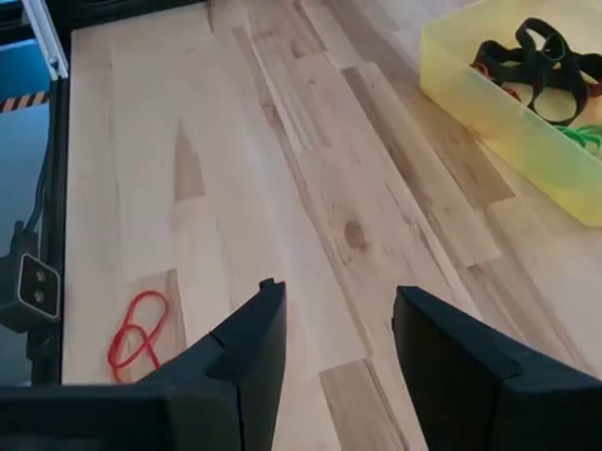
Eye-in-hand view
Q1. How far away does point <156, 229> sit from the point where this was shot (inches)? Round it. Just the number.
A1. 15

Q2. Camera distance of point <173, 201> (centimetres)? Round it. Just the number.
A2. 39

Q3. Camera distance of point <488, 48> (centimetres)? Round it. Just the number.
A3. 43

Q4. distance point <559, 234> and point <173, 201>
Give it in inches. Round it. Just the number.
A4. 14

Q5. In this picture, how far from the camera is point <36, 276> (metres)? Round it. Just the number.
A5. 0.31

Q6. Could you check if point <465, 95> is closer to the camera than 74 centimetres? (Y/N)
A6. Y

